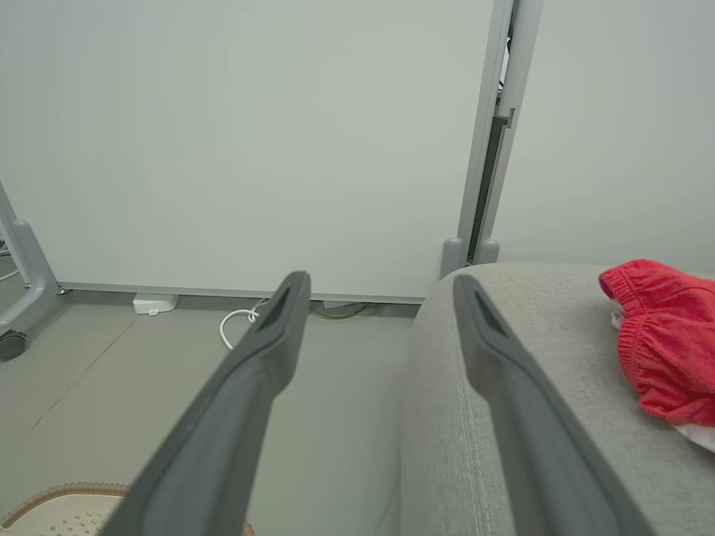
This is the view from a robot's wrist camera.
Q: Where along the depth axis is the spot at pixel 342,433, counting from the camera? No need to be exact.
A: The spot at pixel 342,433 appears at a camera distance of 64 cm.
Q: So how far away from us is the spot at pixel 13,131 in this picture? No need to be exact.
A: The photo places the spot at pixel 13,131 at a depth of 71 cm.
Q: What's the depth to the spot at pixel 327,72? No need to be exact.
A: The spot at pixel 327,72 appears at a camera distance of 61 cm.
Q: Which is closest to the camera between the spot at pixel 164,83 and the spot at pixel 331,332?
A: Of the spot at pixel 164,83 and the spot at pixel 331,332, the lower depth value goes to the spot at pixel 164,83.
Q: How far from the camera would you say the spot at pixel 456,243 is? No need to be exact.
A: The photo places the spot at pixel 456,243 at a depth of 75 cm.
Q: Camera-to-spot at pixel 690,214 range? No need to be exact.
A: The spot at pixel 690,214 has a depth from the camera of 66 cm.
